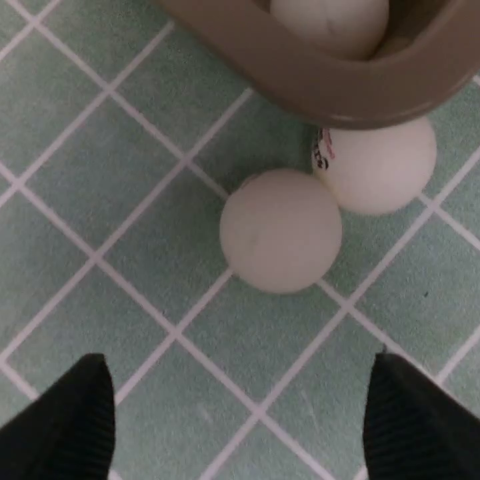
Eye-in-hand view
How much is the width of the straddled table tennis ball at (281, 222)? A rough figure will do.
about 4 cm
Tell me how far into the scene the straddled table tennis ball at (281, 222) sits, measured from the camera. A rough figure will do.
about 19 cm
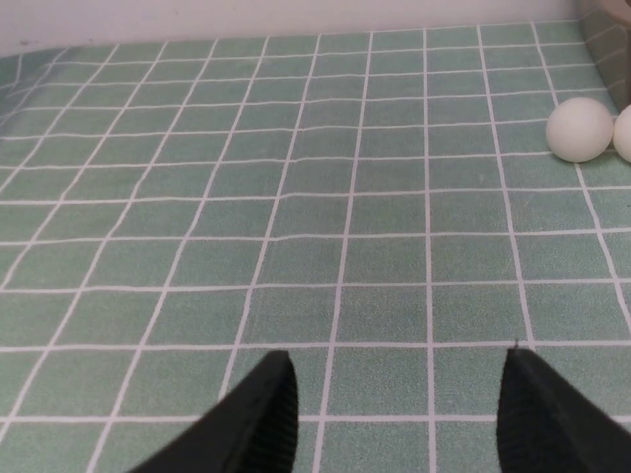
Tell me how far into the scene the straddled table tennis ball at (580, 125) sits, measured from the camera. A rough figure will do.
about 36 cm
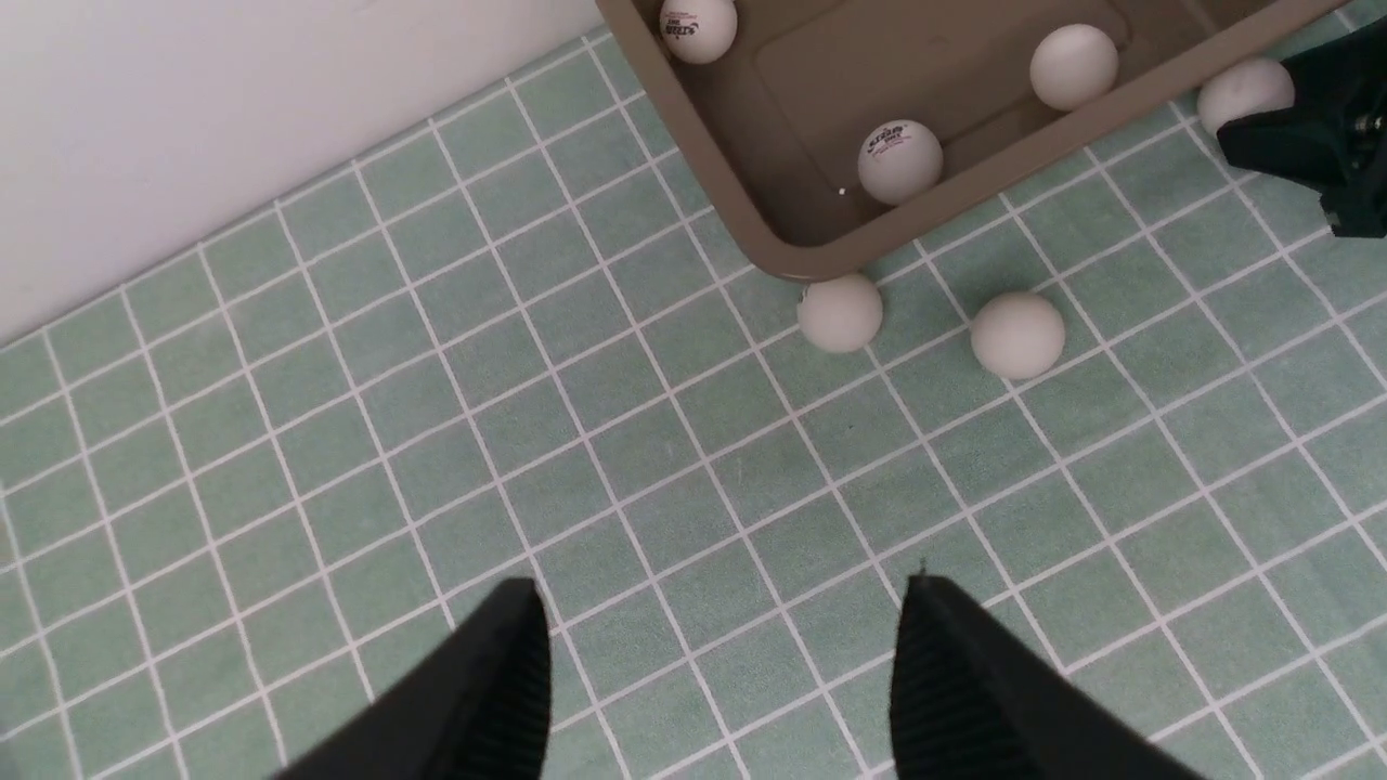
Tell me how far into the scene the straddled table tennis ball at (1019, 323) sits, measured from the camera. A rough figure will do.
about 43 cm
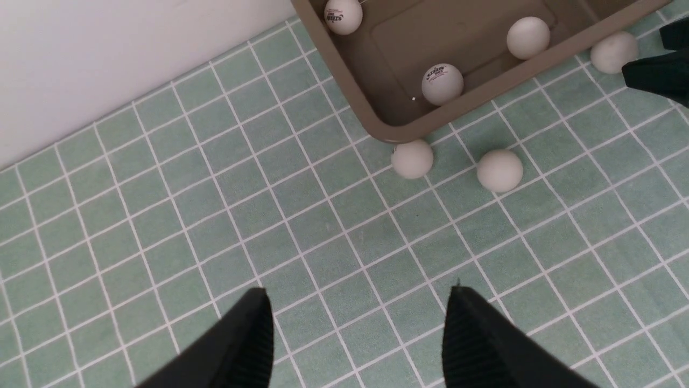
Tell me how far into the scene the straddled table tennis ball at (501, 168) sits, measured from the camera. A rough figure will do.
about 43 cm
